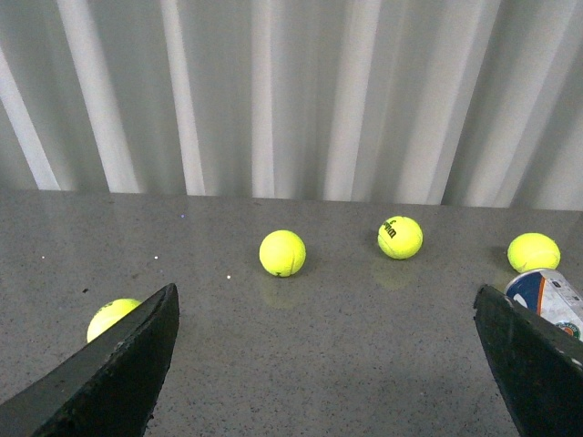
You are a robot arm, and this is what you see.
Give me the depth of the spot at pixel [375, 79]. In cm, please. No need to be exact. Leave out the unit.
63
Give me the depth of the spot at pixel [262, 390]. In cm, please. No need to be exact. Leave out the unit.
37
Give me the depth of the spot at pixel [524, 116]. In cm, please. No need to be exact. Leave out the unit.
64
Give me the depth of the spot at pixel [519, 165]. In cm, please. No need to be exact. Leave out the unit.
70
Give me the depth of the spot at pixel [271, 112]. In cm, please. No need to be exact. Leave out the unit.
65
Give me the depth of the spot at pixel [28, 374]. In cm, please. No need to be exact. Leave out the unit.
38
